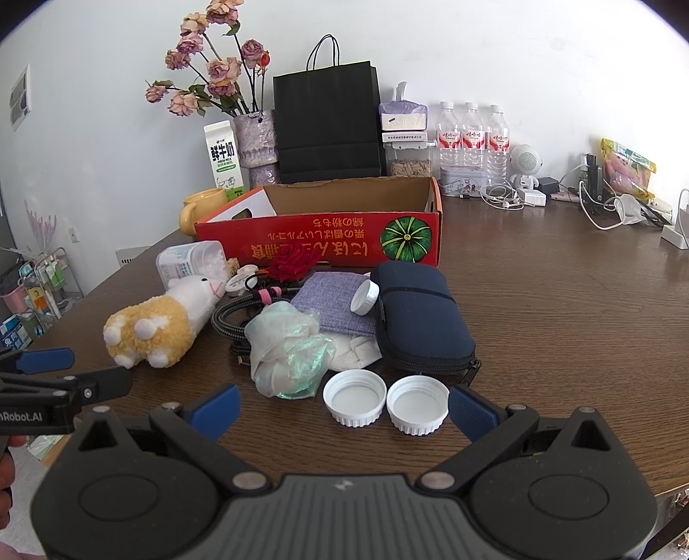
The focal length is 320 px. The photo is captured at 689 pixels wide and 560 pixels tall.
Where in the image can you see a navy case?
[420,319]

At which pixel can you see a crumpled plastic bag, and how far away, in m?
[289,349], 0.202 m

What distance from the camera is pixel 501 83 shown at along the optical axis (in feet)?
1.904

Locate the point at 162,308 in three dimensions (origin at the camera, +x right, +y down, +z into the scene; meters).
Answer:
(-0.158, -0.002, 0.245)

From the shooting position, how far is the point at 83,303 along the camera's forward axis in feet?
1.362

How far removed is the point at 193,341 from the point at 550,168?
2.909ft

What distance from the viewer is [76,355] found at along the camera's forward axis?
0.961ft

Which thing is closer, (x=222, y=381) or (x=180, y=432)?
(x=180, y=432)

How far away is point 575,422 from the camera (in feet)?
0.223

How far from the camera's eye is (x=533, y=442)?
74 mm

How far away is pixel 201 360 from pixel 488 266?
339mm

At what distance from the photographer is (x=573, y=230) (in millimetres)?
465

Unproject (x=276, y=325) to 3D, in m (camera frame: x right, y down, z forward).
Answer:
(-0.046, 0.010, 0.210)

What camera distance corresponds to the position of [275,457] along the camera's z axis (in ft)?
0.607

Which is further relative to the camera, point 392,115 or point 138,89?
point 138,89

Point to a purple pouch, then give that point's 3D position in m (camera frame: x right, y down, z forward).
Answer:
(336,302), at (-0.008, -0.008, 0.284)

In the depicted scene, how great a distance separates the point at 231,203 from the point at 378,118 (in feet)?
1.281

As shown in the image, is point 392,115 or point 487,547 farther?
point 392,115

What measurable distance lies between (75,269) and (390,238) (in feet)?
6.319

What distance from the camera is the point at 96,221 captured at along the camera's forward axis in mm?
1132
